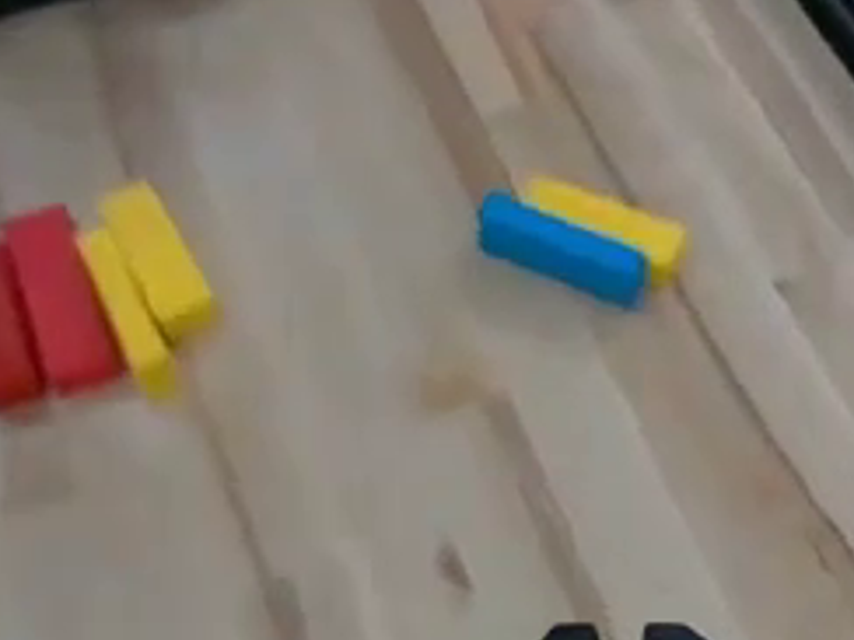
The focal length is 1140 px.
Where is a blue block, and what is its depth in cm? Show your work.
Pixel: (526, 236)
Edges: (479, 216), (644, 285)
Size in the image = sqrt((644 - 479)**2 + (285 - 216)**2) = 179 px
Actual size ~ 7.8 cm
Depth = focal length * actual size / size in the image = 1140 * 7.8 / 179 = 49.7 cm
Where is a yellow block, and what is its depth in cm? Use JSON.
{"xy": [138, 222], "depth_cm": 49.4}
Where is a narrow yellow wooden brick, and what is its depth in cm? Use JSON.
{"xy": [145, 354], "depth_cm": 45.9}
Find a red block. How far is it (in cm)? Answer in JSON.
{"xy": [75, 344], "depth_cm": 46.8}
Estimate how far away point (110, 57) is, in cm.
56.2
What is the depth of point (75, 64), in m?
0.559
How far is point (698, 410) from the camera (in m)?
0.479
